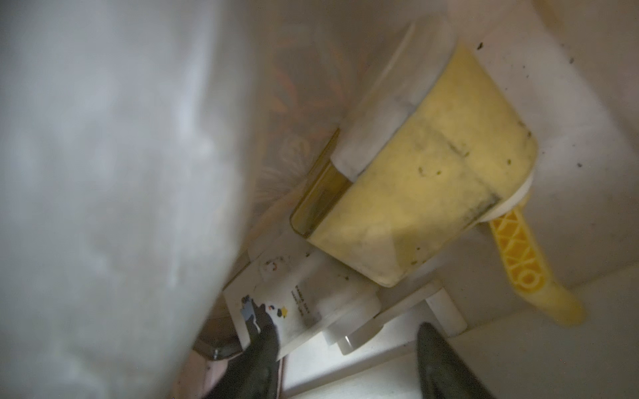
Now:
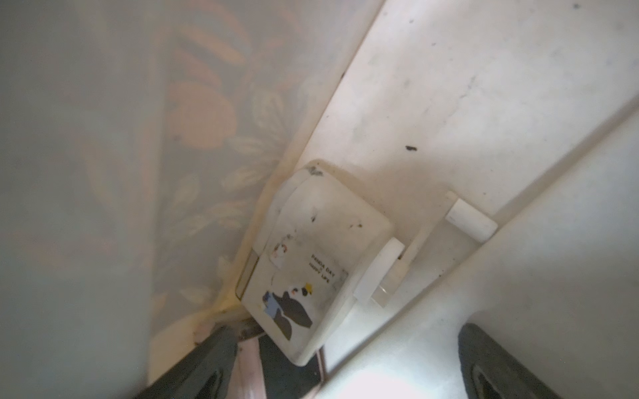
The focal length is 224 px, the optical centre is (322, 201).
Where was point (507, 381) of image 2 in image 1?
on the gripper
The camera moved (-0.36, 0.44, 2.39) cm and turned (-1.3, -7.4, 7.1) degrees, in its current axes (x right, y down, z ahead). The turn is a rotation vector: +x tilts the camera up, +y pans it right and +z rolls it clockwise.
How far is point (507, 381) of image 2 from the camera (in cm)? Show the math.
Same point in image 1: it moves with the camera, so can't triangulate
Depth ≈ 7.0 cm
